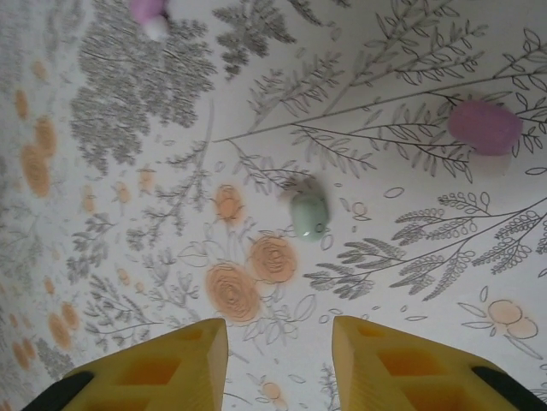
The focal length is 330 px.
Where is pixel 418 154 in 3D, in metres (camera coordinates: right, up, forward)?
(0.055, 0.020, 0.129)

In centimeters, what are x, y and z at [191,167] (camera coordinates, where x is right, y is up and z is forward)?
(-4.9, 2.2, 19.2)

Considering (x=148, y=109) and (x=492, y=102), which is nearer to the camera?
(x=492, y=102)

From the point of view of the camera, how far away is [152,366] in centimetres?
7.2

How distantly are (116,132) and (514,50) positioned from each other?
0.21m

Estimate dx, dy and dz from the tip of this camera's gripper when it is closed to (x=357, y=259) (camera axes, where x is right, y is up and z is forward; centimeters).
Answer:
(3.6, 1.1, 5.9)

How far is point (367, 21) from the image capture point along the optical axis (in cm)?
12.6

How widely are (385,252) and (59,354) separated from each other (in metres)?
0.39

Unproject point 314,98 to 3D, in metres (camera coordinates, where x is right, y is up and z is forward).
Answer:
(0.017, 0.046, 0.144)

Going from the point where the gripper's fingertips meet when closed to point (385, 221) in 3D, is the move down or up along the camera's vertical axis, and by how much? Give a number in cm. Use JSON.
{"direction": "up", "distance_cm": 2.9}

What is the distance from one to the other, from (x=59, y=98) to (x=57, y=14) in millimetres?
55

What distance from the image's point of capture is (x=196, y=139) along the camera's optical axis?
18.5cm

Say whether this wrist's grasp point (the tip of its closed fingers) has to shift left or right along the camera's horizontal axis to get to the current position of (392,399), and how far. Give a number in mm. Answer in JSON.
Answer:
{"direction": "right", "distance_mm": 18}

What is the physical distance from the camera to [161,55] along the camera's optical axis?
0.601 ft

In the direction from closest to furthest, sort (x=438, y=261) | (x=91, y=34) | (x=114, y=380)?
(x=114, y=380)
(x=438, y=261)
(x=91, y=34)

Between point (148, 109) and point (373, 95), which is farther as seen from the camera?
point (148, 109)

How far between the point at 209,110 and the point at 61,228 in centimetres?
20.2

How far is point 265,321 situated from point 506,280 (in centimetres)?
12.1

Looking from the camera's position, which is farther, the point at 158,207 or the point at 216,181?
the point at 158,207

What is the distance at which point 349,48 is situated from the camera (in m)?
0.13

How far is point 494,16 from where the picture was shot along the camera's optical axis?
10.7 centimetres

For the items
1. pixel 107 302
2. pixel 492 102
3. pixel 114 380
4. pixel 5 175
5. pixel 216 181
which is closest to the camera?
pixel 114 380

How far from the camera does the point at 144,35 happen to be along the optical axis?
186mm

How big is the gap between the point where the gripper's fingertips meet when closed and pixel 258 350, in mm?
119

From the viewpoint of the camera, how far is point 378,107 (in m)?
0.13

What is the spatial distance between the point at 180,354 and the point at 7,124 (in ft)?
1.08

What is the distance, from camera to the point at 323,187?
153 millimetres
